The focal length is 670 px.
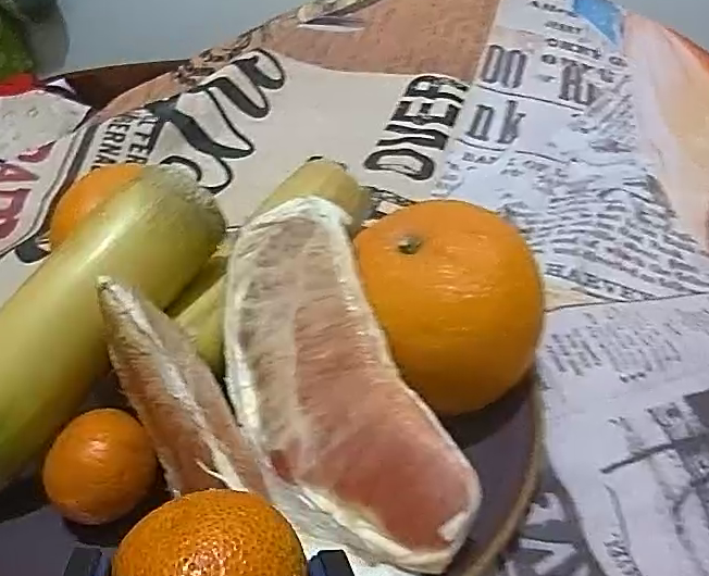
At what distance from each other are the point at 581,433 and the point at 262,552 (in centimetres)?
12.9

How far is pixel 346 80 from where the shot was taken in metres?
0.465

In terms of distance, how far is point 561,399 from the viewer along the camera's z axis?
210 millimetres

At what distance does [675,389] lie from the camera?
21.5 cm

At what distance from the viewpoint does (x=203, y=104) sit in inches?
16.60

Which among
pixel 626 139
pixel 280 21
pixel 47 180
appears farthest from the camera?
pixel 280 21

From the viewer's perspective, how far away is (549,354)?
226mm

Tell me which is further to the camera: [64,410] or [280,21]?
[280,21]

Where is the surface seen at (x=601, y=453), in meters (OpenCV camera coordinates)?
(0.078, 0.047, 0.193)

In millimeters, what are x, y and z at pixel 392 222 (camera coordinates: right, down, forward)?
(12, -20, 202)

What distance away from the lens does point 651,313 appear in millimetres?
250

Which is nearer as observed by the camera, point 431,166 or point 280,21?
point 431,166

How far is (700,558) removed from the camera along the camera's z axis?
16.4 centimetres

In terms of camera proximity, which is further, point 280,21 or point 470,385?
point 280,21

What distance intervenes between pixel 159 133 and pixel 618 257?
27.3 cm

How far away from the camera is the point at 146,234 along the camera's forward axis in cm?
19.0

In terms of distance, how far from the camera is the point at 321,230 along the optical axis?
0.191 metres

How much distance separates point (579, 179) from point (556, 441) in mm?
214

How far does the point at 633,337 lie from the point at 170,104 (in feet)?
1.035

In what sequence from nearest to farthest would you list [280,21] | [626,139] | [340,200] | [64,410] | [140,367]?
[140,367] < [64,410] < [340,200] < [626,139] < [280,21]

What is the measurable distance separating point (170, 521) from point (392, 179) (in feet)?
0.921

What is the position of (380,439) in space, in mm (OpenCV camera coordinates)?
(7, 36, 161)

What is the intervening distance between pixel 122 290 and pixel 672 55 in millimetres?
521
